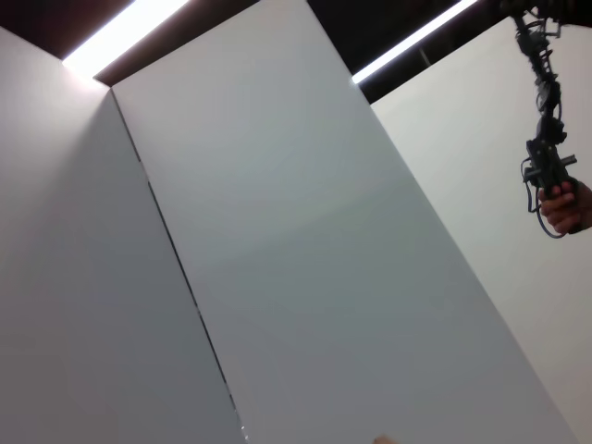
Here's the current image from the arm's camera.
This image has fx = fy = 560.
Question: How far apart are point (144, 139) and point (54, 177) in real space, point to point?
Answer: 27.1cm

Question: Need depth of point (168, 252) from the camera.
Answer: 94.1cm

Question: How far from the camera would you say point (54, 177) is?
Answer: 77.7cm

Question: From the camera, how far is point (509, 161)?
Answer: 253.8cm

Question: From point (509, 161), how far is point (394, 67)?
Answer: 125.8cm

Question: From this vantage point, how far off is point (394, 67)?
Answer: 353.0cm

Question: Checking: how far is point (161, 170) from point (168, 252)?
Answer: 15.6cm

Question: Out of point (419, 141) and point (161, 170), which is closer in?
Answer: point (161, 170)

